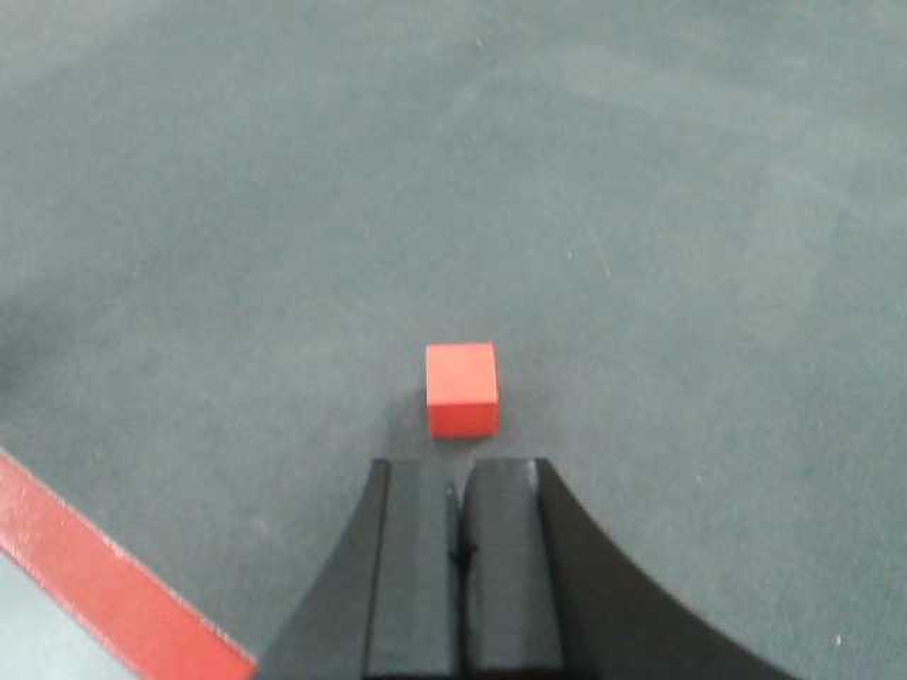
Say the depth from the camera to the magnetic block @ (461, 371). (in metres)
0.343 m, roughly.

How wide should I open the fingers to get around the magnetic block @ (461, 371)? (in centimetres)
Probably around 3.4 cm.

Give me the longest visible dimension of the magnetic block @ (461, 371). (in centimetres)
I make the magnetic block @ (461, 371) about 4.8 cm.

